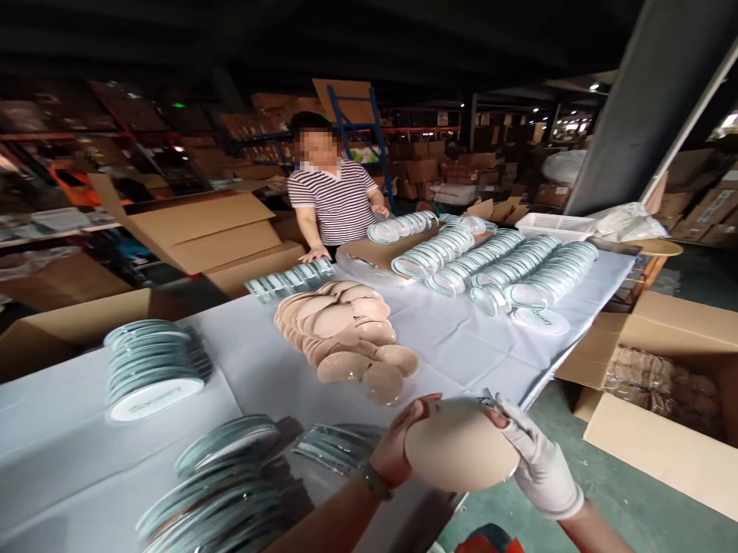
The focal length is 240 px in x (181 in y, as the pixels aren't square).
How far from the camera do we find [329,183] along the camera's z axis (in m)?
1.352

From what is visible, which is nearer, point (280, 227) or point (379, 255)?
point (379, 255)

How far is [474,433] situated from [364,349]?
0.499 m

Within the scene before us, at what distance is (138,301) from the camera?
197.6 centimetres

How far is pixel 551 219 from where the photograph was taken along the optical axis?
52.08 inches

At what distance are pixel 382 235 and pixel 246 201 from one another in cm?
122.4

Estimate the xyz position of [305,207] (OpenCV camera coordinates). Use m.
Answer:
(-0.319, -0.481, 1.415)

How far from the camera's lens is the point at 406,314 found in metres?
0.936

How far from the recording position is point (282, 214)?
9.938ft

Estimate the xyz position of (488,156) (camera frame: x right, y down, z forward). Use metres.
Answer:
(1.922, -2.579, 3.640)

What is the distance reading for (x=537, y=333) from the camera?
679mm

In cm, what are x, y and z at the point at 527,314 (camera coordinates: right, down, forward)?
(55.1, 17.7, 75.3)

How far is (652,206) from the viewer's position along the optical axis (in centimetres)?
116.2

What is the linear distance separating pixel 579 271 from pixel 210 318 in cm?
154.3

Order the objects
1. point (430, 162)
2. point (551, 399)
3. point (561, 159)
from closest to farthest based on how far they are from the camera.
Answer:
1. point (551, 399)
2. point (561, 159)
3. point (430, 162)

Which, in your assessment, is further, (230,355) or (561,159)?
(561,159)

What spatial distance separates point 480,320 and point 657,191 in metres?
1.607

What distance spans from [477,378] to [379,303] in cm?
40.9

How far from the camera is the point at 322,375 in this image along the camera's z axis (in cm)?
72.8

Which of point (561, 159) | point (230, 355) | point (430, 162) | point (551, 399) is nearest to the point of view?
point (230, 355)

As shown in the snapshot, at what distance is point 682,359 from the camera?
1092 mm

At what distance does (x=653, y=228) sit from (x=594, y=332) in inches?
33.50

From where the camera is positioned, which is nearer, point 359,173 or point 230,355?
point 230,355
